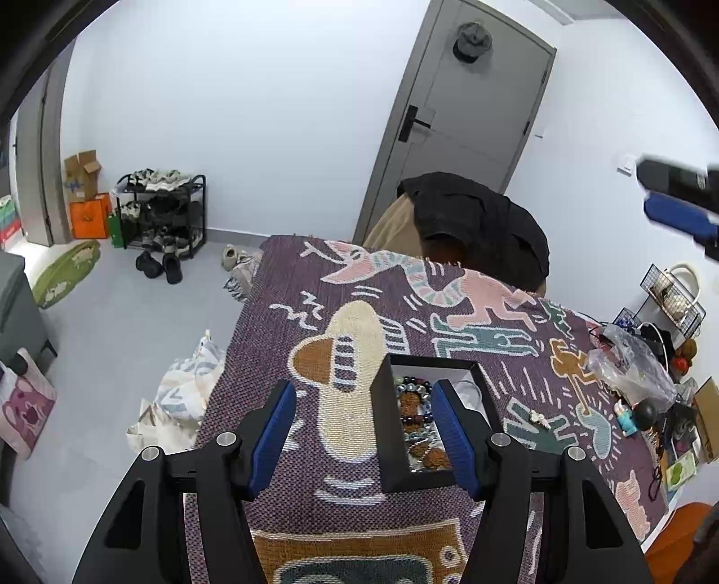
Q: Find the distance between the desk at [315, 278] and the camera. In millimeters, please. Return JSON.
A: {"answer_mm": 408}
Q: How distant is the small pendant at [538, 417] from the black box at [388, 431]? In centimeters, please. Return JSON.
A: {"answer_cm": 24.2}
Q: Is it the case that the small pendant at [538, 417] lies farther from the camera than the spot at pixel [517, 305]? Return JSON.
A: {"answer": false}
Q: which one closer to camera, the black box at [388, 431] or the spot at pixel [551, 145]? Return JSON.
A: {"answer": "black box at [388, 431]"}
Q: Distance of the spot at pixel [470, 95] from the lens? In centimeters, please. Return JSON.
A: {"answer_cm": 115.8}
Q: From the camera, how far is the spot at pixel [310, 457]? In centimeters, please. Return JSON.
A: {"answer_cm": 21.3}
